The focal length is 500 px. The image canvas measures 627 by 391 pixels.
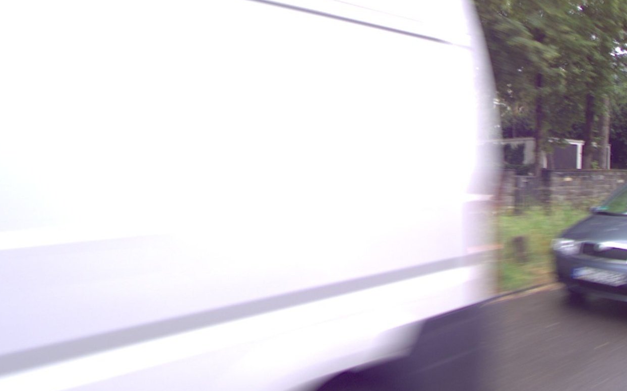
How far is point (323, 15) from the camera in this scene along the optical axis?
1.59 metres

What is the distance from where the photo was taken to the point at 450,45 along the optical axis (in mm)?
2056

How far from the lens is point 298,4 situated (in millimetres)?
1550

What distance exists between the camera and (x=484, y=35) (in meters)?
2.25

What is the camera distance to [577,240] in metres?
5.43

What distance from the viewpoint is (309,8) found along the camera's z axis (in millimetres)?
1554
